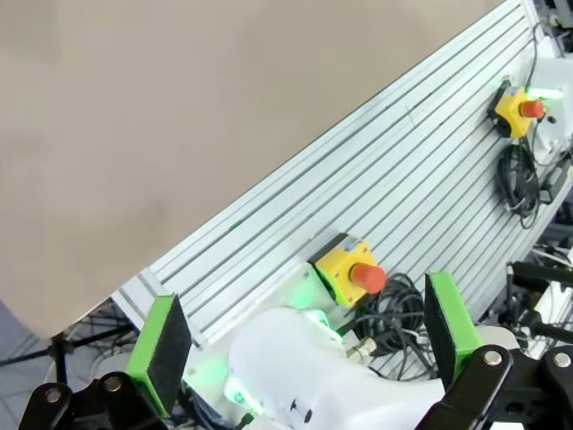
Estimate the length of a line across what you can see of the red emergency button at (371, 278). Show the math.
Physical size: about 5.1 cm
Opposite edges: (351, 268), (384, 285)
Size in the image = sqrt((384 - 351)^2 + (285 - 268)^2) = 37 px
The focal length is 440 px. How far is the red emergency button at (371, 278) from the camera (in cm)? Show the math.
Distance from the camera = focal length * physical size / size in the image = 440 * 5.1 / 37 = 60.6 cm
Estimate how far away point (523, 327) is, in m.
0.85
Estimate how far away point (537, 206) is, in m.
0.92
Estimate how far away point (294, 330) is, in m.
0.55
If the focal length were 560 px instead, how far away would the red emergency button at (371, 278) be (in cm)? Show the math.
Distance from the camera = focal length * physical size / size in the image = 560 * 5.1 / 37 = 77.2 cm
